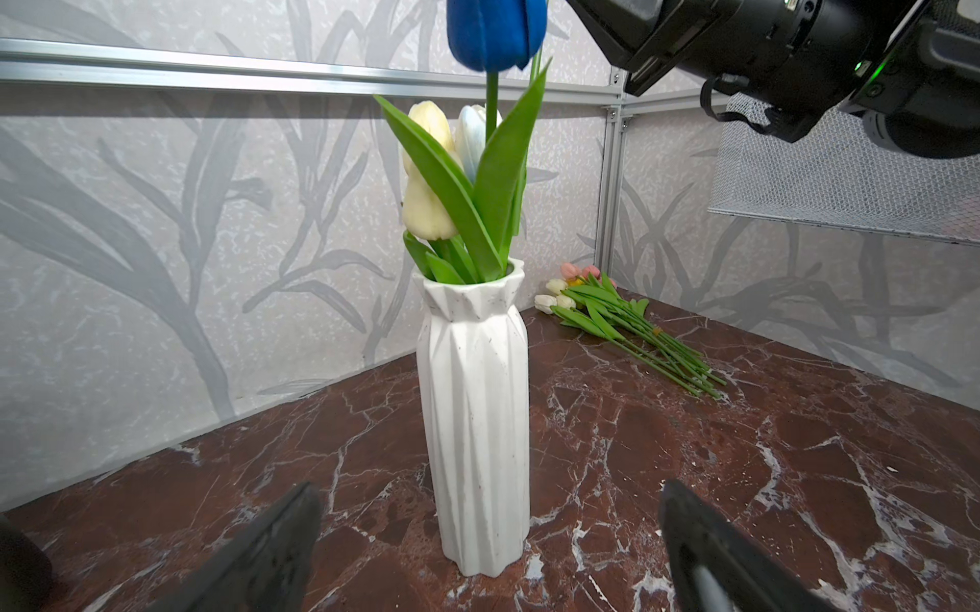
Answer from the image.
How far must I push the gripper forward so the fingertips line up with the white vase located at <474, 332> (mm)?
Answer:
about 115 millimeters
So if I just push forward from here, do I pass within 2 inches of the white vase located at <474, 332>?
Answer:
yes
